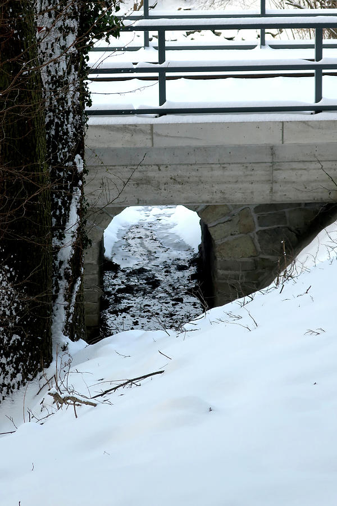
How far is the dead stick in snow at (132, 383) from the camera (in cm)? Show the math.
Endpoints: (91, 398), (163, 370)
Real size ≈ 38.8 cm
Size in pixels = √((163 - 91)² + (398 - 370)²) = 77 px
Focal length ≈ 1100 px
Distance from the camera = focal length · real size / size in pixels = 1100 · 38.8 / 77 = 554.3 cm
